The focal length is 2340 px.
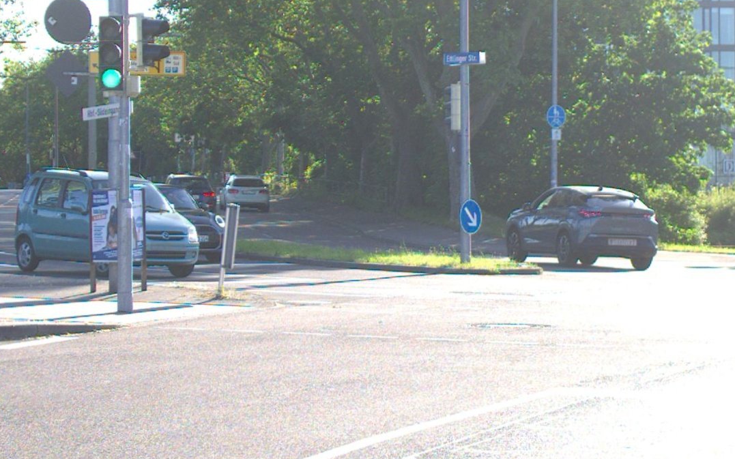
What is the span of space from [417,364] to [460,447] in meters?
5.43

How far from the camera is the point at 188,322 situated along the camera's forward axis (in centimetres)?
2278

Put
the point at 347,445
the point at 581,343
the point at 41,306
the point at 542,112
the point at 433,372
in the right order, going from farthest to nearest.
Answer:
the point at 542,112 → the point at 41,306 → the point at 581,343 → the point at 433,372 → the point at 347,445

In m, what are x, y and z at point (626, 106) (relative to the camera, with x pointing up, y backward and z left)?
(3.61, -68.75, -7.59)

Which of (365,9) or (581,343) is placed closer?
(581,343)

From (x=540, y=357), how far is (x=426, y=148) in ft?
198

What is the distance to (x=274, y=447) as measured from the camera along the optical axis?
40.8 ft

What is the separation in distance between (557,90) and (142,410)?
2156 inches

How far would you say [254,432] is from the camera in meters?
13.2

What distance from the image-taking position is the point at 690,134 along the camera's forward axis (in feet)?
228

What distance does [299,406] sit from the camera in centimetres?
1477

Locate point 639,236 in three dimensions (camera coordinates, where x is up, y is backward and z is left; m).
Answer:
(-0.13, -45.72, -5.31)

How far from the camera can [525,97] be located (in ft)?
227

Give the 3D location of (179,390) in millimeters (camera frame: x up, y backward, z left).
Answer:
(-1095, -16029, 1293)

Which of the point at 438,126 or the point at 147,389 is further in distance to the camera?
the point at 438,126

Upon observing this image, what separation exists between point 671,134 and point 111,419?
183ft

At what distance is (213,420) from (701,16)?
187ft

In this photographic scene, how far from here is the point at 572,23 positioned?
7078 cm

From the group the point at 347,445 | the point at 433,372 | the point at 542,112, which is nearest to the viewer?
the point at 347,445

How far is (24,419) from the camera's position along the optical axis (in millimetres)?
14034

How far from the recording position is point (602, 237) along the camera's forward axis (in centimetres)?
4636

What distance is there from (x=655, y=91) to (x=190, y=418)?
56331 mm

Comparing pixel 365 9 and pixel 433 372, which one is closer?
pixel 433 372
